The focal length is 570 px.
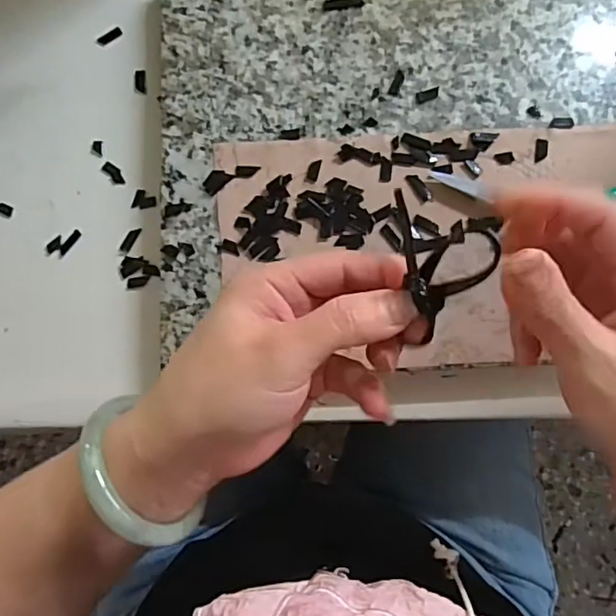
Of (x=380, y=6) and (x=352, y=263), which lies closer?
(x=352, y=263)

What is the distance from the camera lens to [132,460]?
23.7 centimetres

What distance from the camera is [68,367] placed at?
1.277 feet

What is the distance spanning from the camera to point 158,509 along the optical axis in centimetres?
25.2

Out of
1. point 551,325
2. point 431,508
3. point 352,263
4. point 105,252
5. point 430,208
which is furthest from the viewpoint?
point 431,508

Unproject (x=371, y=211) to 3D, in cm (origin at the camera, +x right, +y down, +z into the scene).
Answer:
(4.1, -6.1, 35.7)

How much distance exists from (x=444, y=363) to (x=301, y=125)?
0.587ft

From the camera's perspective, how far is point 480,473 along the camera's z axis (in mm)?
453

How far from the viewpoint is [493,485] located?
45.5cm

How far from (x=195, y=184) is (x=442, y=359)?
0.192 metres

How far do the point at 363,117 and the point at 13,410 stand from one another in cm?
29.7

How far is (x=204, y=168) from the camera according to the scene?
0.370 metres

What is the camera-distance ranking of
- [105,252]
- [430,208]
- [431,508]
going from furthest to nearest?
[431,508] > [105,252] > [430,208]

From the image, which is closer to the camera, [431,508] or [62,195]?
[62,195]

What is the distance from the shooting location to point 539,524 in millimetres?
480

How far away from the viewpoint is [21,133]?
0.408 metres

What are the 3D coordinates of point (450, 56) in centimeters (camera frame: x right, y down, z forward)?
(9.5, -16.7, 36.6)

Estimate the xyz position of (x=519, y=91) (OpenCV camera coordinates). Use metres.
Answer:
(0.140, -0.143, 0.360)

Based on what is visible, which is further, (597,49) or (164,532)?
(597,49)

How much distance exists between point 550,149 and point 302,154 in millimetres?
160

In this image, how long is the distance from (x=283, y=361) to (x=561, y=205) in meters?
0.122

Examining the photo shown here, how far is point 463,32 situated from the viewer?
14.45 inches

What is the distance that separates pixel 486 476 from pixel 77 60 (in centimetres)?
43.9
